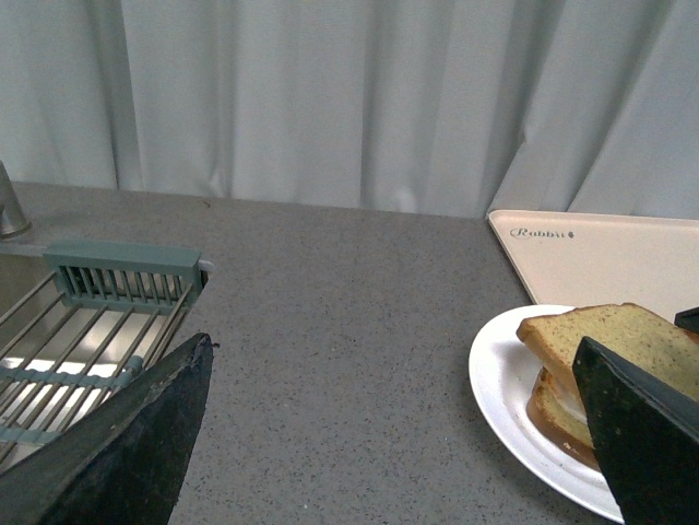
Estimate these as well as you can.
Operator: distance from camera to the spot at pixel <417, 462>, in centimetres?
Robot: 33.5 centimetres
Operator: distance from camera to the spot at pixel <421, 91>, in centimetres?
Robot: 59.4 centimetres
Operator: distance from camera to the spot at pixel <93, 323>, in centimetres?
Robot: 49.4 centimetres
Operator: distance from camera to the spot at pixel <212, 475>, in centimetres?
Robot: 31.7 centimetres
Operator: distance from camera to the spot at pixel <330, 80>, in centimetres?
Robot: 59.0 centimetres
